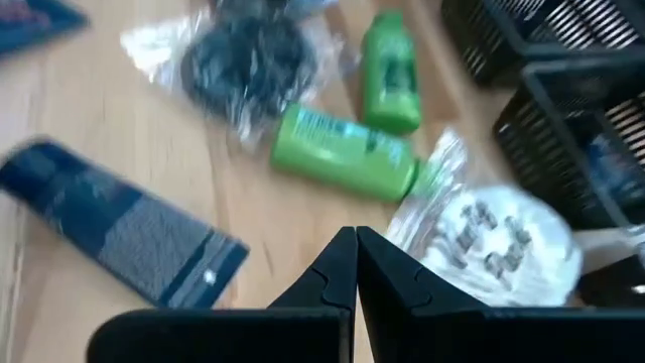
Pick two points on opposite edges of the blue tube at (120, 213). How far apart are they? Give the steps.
Actual size ≈ 3.5 cm
Edge pixels: (95, 261), (135, 187)
Apparent size = sqrt((135 - 95)^2 + (261 - 187)^2) = 84 px
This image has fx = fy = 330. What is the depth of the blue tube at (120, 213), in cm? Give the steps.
Distance from the camera = focal length * actual size / apparent size = 330 * 3.5 / 84 = 13.8 cm
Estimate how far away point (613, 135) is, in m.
0.278
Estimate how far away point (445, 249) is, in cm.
17.3
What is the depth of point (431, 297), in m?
0.061
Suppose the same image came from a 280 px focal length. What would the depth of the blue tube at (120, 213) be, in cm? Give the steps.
Distance from the camera = focal length * actual size / apparent size = 280 * 3.5 / 84 = 11.7 cm
